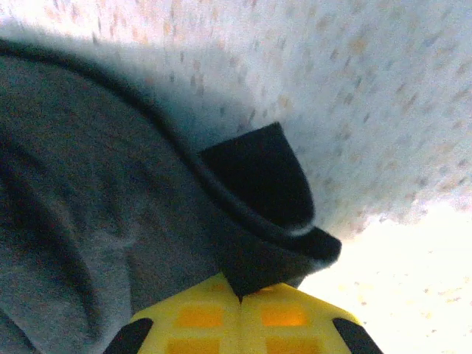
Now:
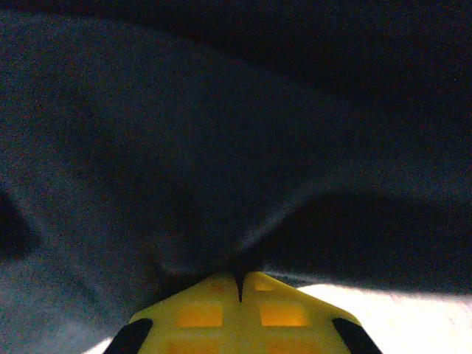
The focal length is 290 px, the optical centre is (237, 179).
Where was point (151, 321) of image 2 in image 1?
on the gripper
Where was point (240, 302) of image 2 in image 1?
on the gripper
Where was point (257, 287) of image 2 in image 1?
on the gripper
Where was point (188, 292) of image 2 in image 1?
on the gripper
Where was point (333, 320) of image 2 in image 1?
on the gripper
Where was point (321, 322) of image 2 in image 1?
on the gripper
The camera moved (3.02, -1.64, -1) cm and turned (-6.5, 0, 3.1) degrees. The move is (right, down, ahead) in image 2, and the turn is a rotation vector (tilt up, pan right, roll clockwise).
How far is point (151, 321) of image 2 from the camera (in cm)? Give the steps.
Match in image 1: it moves with the camera, so can't triangulate
Depth: about 6.2 cm
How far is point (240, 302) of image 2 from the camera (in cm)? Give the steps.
Match in image 1: it moves with the camera, so can't triangulate
Depth: about 7.1 cm
